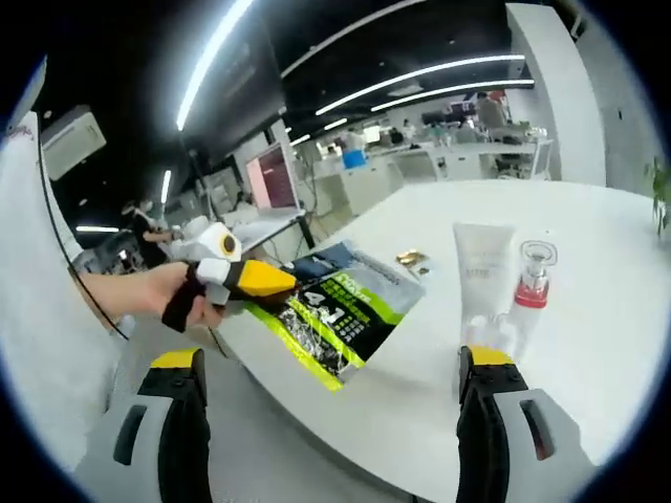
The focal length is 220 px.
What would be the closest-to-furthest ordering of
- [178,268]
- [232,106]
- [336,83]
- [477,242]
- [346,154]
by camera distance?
[477,242] → [178,268] → [232,106] → [346,154] → [336,83]

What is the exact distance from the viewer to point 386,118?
4.733 m

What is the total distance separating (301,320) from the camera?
16.1 centimetres

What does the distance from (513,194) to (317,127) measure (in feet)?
17.251

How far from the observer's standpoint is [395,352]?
294 mm

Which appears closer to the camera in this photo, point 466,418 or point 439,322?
point 466,418

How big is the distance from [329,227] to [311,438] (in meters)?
3.235

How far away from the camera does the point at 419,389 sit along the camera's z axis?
0.225 m

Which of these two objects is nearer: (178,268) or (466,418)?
(466,418)

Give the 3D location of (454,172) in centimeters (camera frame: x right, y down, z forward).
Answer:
(130.8, -86.3, 200.8)

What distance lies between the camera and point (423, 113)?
167.44 inches

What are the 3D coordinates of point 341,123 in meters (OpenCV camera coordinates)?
(0.229, -3.224, 4.846)

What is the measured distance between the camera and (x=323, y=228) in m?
3.432

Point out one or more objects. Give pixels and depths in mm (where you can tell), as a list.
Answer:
- counter [587,305]
- pink screen [274,176]: 725 mm

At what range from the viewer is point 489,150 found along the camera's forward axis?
5.897 feet

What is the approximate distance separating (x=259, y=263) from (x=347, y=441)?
0.227 meters

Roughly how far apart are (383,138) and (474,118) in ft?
7.613

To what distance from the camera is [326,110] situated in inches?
184.84
